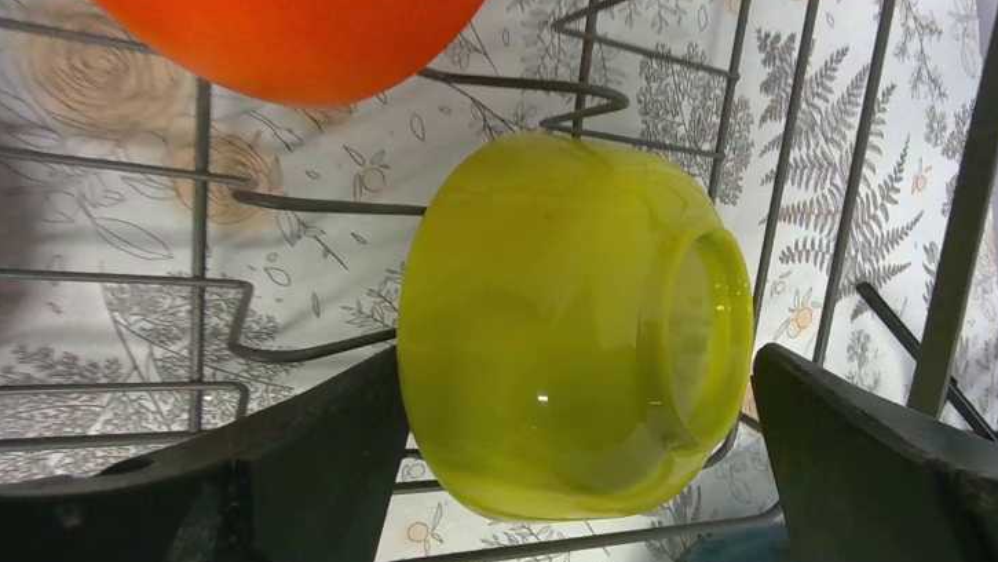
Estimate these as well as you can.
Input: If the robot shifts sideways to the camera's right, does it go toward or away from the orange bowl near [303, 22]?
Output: away from
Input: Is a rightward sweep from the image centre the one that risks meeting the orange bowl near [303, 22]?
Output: no
